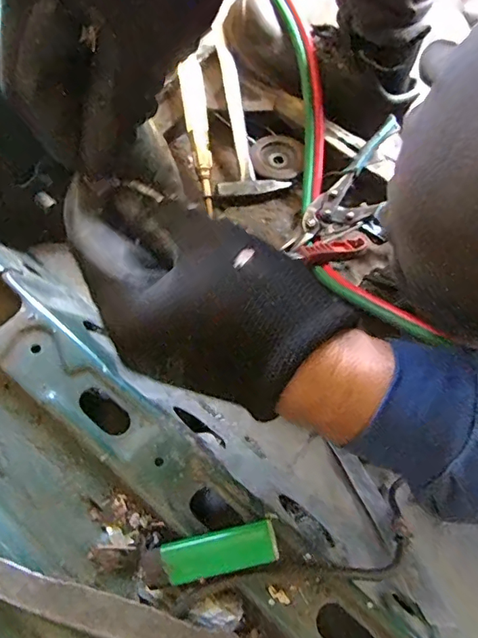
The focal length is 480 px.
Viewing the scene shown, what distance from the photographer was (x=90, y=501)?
0.312 meters

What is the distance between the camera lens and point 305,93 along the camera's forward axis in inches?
27.35

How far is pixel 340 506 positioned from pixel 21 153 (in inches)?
15.19

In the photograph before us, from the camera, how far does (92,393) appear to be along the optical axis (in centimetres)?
32.4

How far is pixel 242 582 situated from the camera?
28.4 centimetres

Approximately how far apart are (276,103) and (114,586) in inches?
25.42

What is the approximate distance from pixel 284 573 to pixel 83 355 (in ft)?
0.616

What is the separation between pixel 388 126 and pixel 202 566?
605mm

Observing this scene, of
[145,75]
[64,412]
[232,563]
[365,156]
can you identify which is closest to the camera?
[145,75]

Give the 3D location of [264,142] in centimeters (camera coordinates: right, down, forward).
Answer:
(3.8, -26.6, 72.6)

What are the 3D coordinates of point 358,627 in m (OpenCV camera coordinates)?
(0.069, 0.179, 0.279)

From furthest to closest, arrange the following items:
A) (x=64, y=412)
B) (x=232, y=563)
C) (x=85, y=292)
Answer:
(x=85, y=292) > (x=64, y=412) > (x=232, y=563)

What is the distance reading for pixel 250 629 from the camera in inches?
10.66

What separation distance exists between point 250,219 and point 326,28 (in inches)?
11.27

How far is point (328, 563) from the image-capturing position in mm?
290

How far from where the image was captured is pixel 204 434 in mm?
380

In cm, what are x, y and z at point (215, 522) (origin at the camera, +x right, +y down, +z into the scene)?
(-1.4, 12.6, 29.7)

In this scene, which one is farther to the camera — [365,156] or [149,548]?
[365,156]

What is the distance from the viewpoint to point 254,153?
2.377 ft

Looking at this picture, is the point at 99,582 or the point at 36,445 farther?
the point at 36,445

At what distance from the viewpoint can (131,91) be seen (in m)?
0.226

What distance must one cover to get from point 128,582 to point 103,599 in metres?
0.016

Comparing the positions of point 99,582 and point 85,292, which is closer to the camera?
point 99,582
